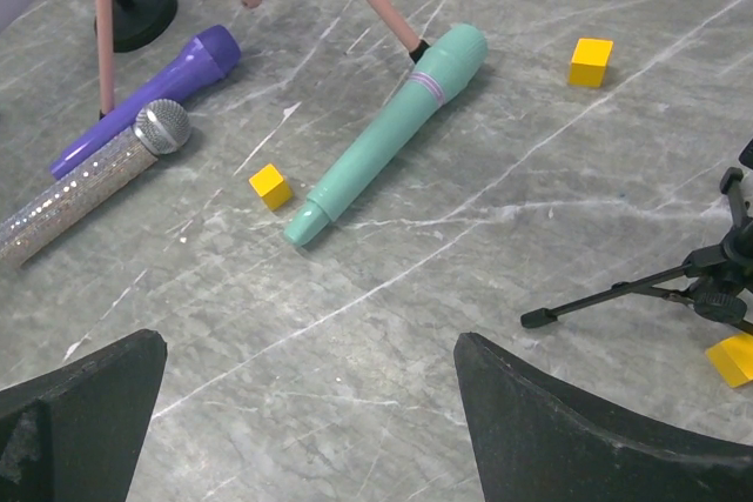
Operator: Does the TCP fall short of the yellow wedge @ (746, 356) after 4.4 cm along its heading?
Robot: Yes.
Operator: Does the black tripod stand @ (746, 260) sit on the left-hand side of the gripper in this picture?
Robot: No.
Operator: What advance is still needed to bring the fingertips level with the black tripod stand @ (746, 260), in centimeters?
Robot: 9.0 cm.
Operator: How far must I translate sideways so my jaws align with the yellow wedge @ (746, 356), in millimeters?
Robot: Right by 248 mm.
